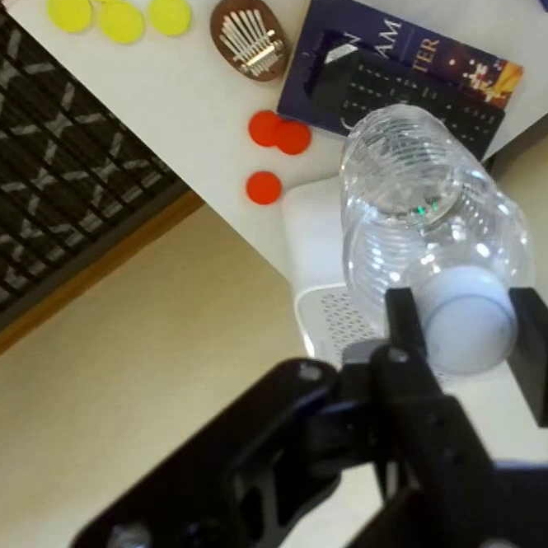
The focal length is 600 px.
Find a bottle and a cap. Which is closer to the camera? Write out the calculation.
Bottle: at (437, 240), depth ≈ 19.2 cm
Cap: at (463, 303), depth ≈ 15.9 cm
Depths: 15.9 < 19.2
Closer: cap
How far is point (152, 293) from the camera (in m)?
1.080
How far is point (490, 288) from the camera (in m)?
0.161
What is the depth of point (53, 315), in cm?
132.5
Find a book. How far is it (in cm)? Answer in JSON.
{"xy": [342, 21], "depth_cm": 47.5}
